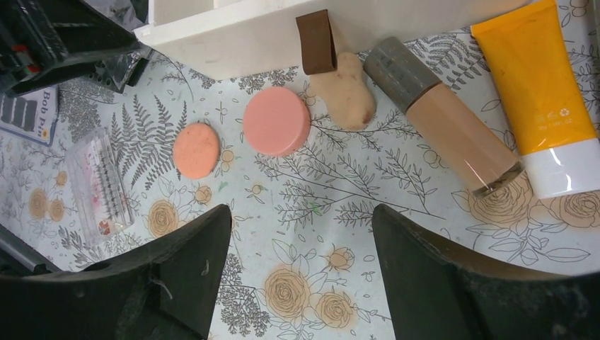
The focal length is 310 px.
If a line-scan sensor read this frame column by column starting from the right edge, which would it capture first, the orange tube at (545,92) or the beige sponge?
The orange tube.
With a horizontal ruler's zero at the left edge of the photo, which has the larger reading, the beige sponge or the dark-capped beige tube at (442,117)?
The dark-capped beige tube.
Viewing this photo the right way up, on which side of the dark-capped beige tube at (442,117) does the orange tube at (545,92) appear: left or right?
Right.
